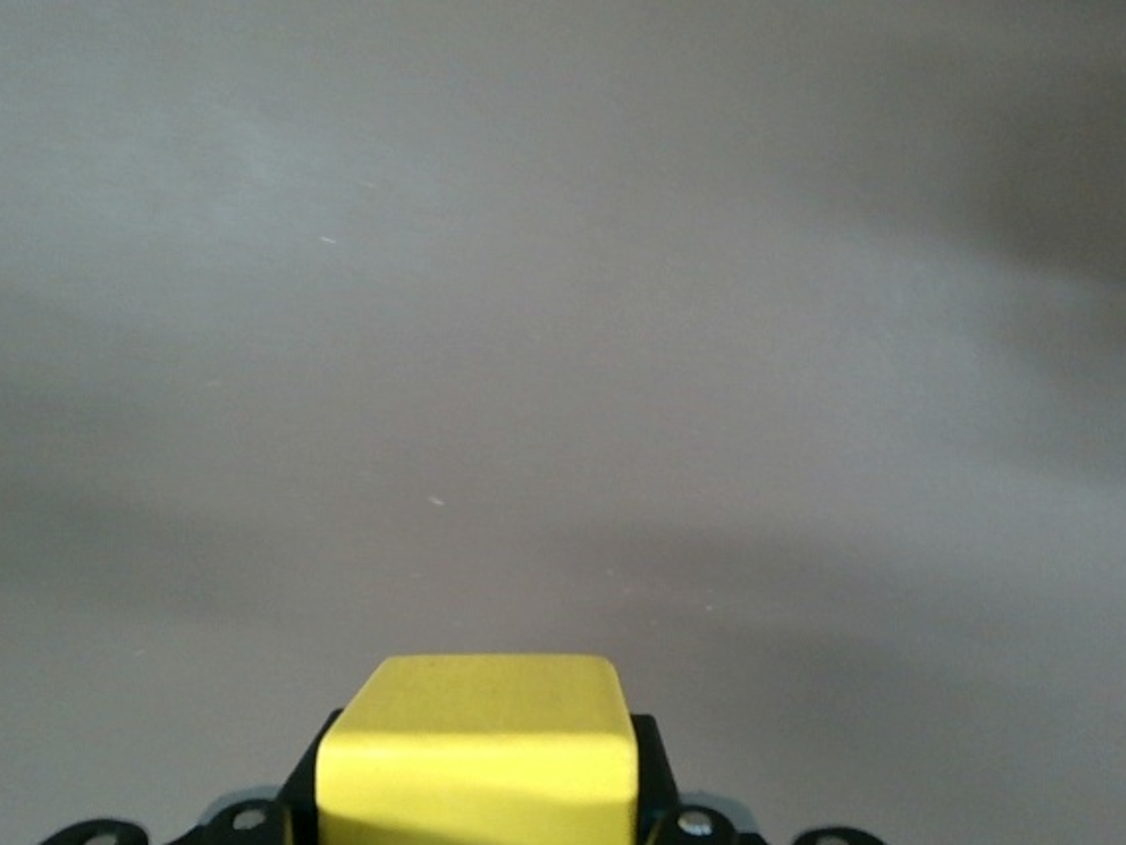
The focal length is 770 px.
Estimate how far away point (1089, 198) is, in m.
0.38
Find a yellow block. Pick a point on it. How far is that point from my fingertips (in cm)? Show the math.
Where the fingertips would meet: at (497, 755), depth ≈ 16.4 cm
Yellow block: at (475, 774), depth ≈ 11.4 cm
Ahead = object depth - fingertip depth = 11.4 - 16.4 = -5.0 cm
Right of the fingertips ≈ 0.0 cm
Down from the fingertips ≈ -1.5 cm
Total distance = sqrt(ahead^2 + right^2 + down^2) = sqrt((-5.0)^2 + 0.0^2 + (-1.5)^2) = 5.2 cm
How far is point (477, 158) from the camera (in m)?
0.38
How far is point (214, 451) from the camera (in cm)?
40.6
